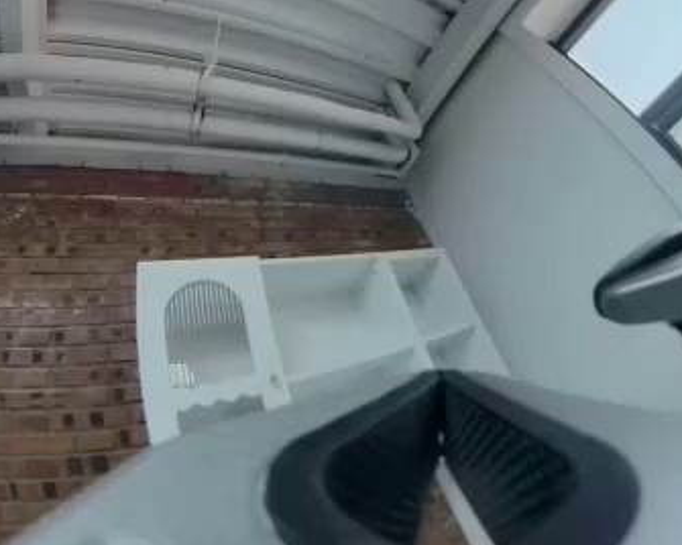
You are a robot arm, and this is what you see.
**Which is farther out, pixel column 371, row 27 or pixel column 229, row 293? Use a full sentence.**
Between pixel column 371, row 27 and pixel column 229, row 293, the more distant from the lens is pixel column 371, row 27.

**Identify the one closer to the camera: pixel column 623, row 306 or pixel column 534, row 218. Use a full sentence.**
Between pixel column 623, row 306 and pixel column 534, row 218, the one that comes first in depth is pixel column 623, row 306.

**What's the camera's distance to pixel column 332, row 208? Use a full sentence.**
The camera sees pixel column 332, row 208 at a depth of 151.4 cm.

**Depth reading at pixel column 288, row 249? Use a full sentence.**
The distance from the camera to pixel column 288, row 249 is 130.1 cm.

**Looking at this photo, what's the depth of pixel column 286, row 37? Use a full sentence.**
The distance between the lens and pixel column 286, row 37 is 116.1 cm.

